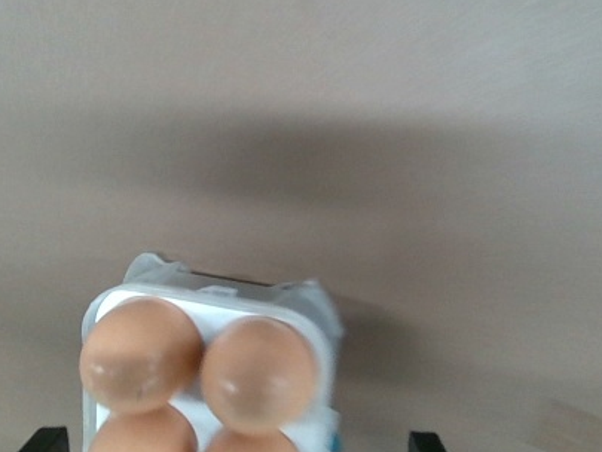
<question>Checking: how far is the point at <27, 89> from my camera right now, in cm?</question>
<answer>24.5</answer>
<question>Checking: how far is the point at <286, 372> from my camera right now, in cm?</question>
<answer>19.2</answer>
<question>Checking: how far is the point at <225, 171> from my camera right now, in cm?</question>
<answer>23.6</answer>
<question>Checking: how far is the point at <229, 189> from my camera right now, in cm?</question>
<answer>23.8</answer>
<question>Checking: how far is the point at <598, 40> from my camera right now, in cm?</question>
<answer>20.1</answer>
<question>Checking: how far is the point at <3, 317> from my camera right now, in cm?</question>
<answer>27.4</answer>
